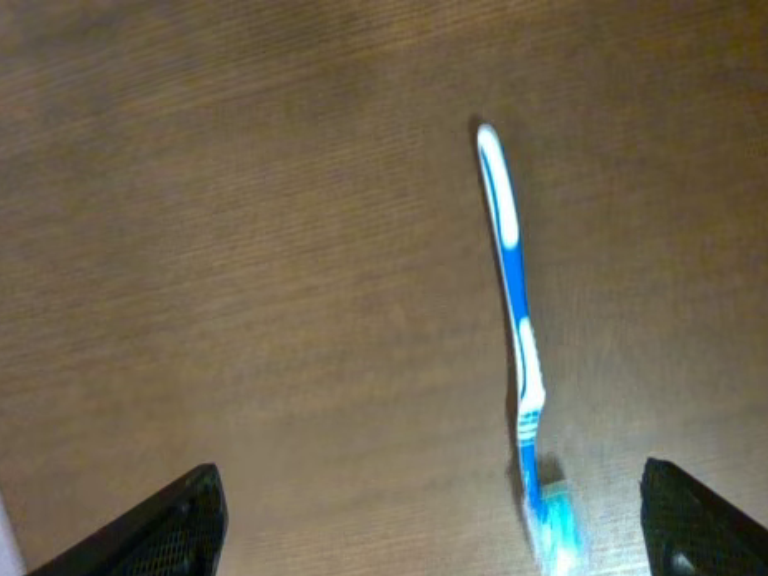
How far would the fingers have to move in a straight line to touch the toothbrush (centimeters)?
15.4 cm.
